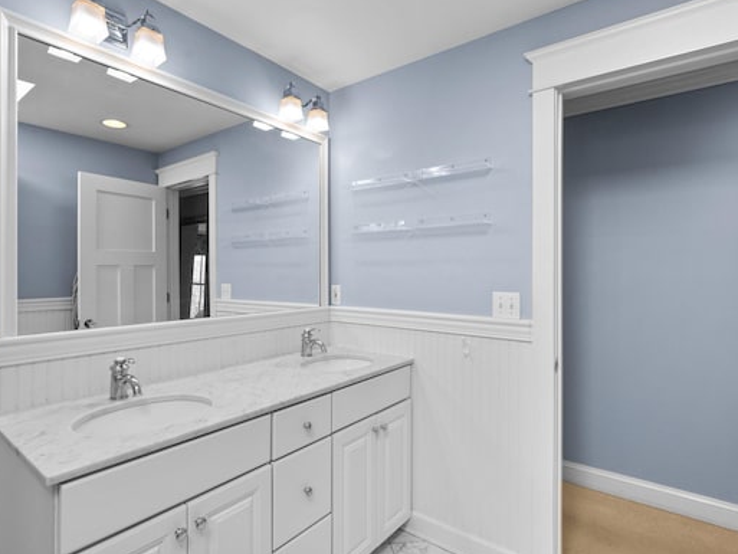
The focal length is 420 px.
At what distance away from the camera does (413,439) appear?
2.19 meters

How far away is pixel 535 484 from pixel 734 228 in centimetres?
168

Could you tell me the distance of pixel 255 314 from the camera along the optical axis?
205cm

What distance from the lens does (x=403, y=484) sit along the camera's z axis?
2101 millimetres

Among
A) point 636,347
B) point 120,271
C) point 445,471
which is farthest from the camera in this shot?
point 636,347

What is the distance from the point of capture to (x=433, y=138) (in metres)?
2.12

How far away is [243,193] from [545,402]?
1682 millimetres

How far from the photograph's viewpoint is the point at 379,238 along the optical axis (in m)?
2.30

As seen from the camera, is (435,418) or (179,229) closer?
(179,229)

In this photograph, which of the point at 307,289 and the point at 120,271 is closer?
the point at 120,271

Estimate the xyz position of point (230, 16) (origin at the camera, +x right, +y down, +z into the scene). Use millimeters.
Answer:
(-598, -1123, 1748)

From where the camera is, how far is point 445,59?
2096 mm

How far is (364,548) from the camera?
1.81m

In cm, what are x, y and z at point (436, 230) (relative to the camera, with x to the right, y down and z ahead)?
(33, -23, 211)

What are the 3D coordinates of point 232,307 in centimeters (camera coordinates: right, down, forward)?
(-66, 14, 197)

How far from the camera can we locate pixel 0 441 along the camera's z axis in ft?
3.73

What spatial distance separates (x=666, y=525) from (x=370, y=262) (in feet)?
6.74

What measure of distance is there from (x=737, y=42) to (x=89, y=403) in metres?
2.46

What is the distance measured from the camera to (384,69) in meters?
2.25

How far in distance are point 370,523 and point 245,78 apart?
213 cm

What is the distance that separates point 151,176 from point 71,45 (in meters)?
0.51

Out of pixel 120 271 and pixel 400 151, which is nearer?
pixel 120 271

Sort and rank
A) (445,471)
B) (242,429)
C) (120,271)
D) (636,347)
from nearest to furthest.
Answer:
(242,429) < (120,271) < (445,471) < (636,347)
